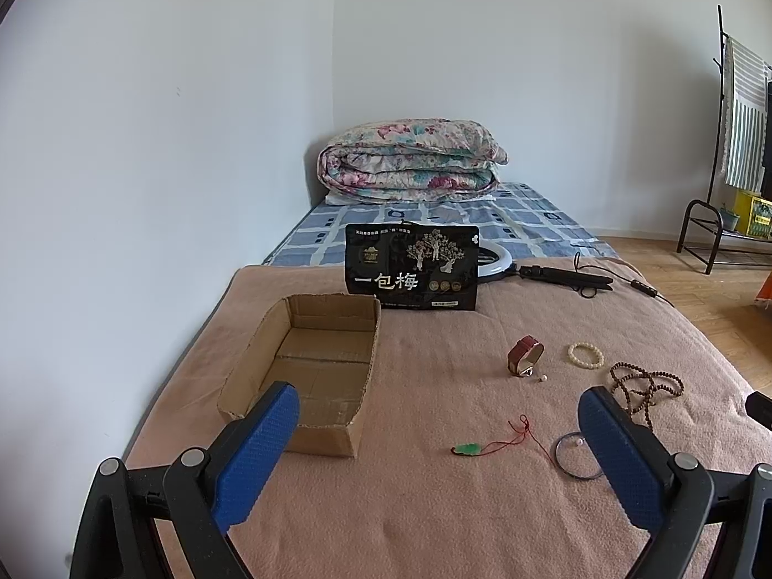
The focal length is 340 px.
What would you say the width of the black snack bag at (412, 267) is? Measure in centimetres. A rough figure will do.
around 15 cm

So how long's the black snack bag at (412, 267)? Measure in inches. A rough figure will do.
around 9 in

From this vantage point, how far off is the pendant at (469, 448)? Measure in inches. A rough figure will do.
around 14 in

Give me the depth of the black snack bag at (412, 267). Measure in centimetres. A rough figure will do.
around 60 cm

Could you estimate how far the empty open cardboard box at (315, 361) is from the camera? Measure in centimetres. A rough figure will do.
around 48 cm

